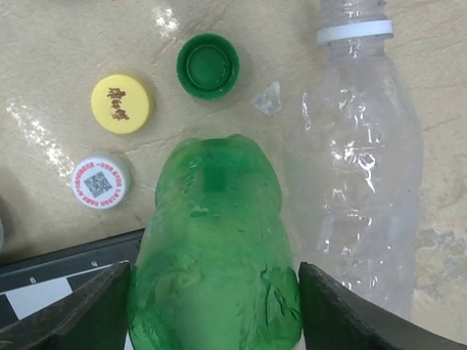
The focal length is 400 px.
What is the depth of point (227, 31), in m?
0.198
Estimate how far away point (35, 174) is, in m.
0.218
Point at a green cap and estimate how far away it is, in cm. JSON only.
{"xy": [207, 58], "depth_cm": 19.6}
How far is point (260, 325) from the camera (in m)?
0.110
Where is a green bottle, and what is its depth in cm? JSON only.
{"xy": [215, 301], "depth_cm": 10.8}
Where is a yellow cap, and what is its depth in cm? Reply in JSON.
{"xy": [122, 103], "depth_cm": 19.7}
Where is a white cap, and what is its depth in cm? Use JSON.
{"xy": [101, 180], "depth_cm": 21.2}
